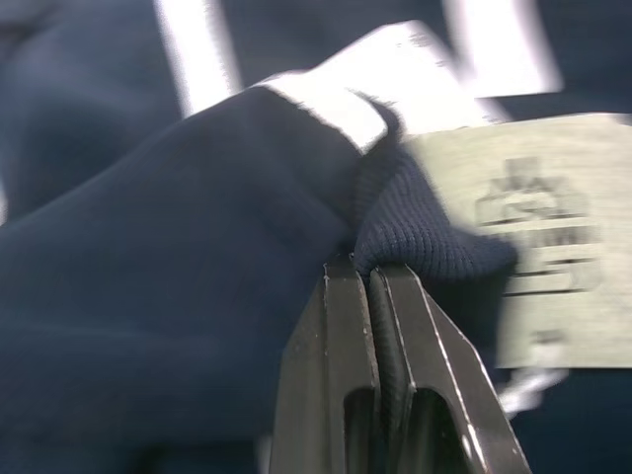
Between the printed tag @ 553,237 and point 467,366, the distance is 6.1 centimeters.
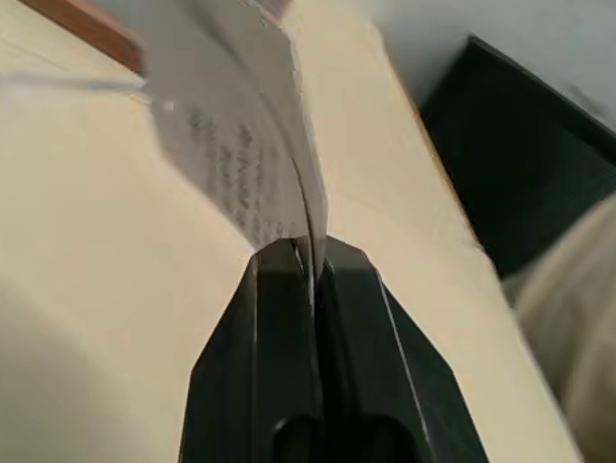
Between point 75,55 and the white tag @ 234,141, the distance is 24.4 centimeters.
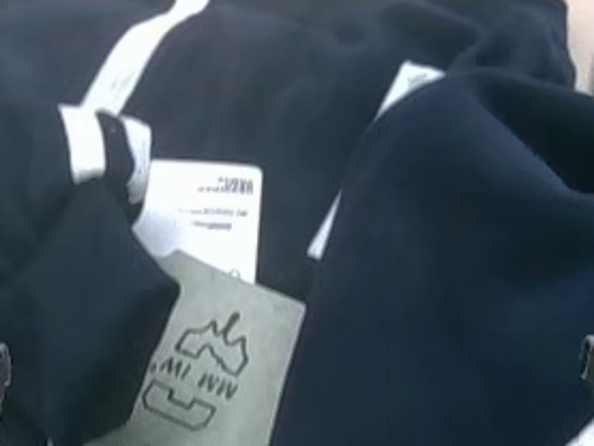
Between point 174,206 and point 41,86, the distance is 7.5 centimeters.
